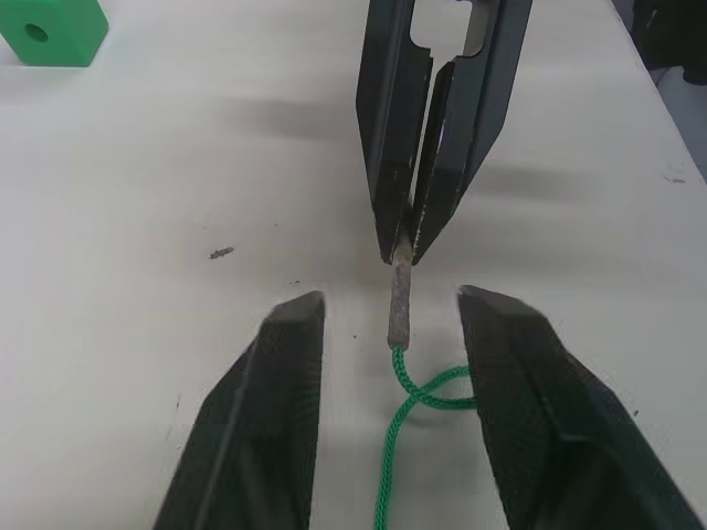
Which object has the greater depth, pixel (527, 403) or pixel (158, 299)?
pixel (158, 299)
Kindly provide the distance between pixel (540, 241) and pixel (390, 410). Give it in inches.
2.7
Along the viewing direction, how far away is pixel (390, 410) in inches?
4.2
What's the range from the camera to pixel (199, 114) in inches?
6.6
